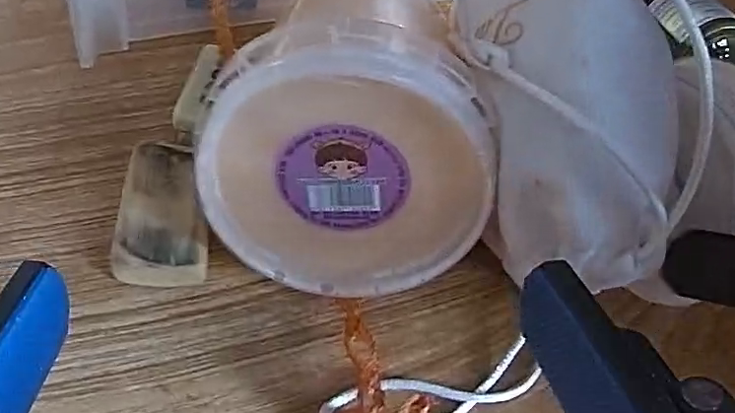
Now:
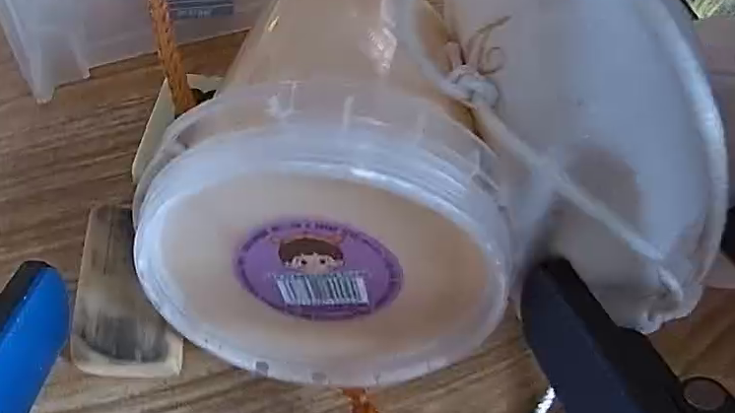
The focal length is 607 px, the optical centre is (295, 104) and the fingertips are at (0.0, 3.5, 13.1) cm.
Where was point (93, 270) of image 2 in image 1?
[134, 193]
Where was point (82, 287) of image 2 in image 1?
[124, 206]
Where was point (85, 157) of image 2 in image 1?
[126, 111]
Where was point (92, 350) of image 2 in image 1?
[131, 255]
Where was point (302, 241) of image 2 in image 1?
[336, 146]
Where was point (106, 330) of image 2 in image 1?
[146, 239]
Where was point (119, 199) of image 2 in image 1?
[160, 141]
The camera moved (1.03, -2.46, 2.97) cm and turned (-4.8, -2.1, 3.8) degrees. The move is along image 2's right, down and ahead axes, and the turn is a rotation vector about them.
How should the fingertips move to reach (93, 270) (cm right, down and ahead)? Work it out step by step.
In image 1: (134, 193)
Lens distortion: significant, but it mostly cancels in the depth
With the camera's turn undone = (134, 193) rotated by (4.8, 2.1, -3.8) degrees = (163, 151)
Shift in y = 151 - 270 = -119 px
Pixels from centre = 151 - 104 = 47 px
Depth = (focal length * move down - pixels from centre * move ahead) / shift = (607 * (-2.46) - 47 * 2.97) / (-119) = (-1493.22 - 139.59) / (-119) = -1632.81 / (-119) = 13.7 cm
Right of the camera: about -4.9 cm
Down from the camera: about 4.0 cm
From the fingertips = (right, down, depth) - fingertips = (-4.9, 4.0, 13.7) - (0.0, 3.5, 13.1) = (-4.9, 0.5, 0.6) cm
Between the fingers? maybe
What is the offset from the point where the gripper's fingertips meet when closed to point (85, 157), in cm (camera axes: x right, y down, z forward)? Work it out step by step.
In image 1: (126, 111)
Lens distortion: small
With the camera's turn undone = (126, 111) rotated by (4.8, 2.1, -3.8) degrees = (149, 71)
Shift in y = 71 - 157 = -86 px
Pixels from centre = 71 - 104 = -33 px
Depth = (focal length * move down - pixels from centre * move ahead) / shift = (607 * (-2.46) - (-33) * 2.97) / (-86) = (-1493.22 - (-98.01)) / (-86) = -1395.21 / (-86) = 16.2 cm
Right of the camera: about -5.9 cm
Down from the camera: about 1.5 cm
From the fingertips = (right, down, depth) - fingertips = (-5.9, 1.5, 16.2) - (0.0, 3.5, 13.1) = (-5.9, -2.0, 3.1) cm
Between the fingers? no
